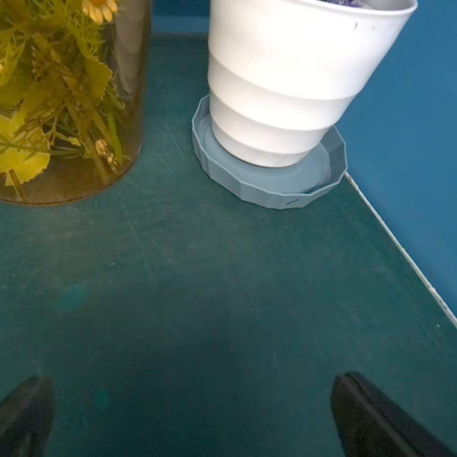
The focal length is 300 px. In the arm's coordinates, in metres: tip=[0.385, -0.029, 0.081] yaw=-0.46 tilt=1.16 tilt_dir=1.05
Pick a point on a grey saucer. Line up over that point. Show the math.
Grey saucer: pixel (290, 186)
Where the gripper would land: (174, 443)
Offset right in the picture ≈ 0.093 m
Offset up in the picture ≈ 0.173 m
Picture right, in the arm's axes = (cos(yaw), sin(yaw)) = (cos(-0.46), sin(-0.46)) = (0.896, -0.444)
Picture up, in the arm's axes = (-sin(yaw), cos(yaw)) = (0.444, 0.896)
Move = offset right * picture right + offset up * picture up = 0.093 * (0.896, -0.444) + 0.173 * (0.444, 0.896) = (0.160, 0.114) m
New position = tip + move = (0.385, -0.029) + (0.160, 0.114) = (0.545, 0.085) m
Length of the move = sqrt(0.160^2 + 0.114^2) = 0.196 m
Lined up before the move (within 0.02 m)? 0.196 >= 0.02, so no
